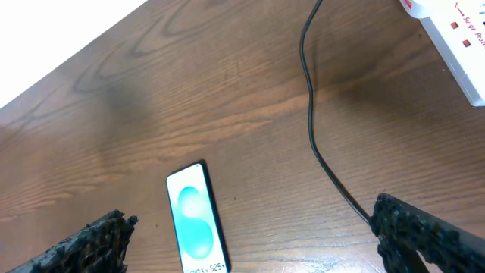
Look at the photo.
> In a straight line, how far is the power strip located at <452, 19> from the fingertips?
a) 29.5 cm
b) 13.7 cm
a
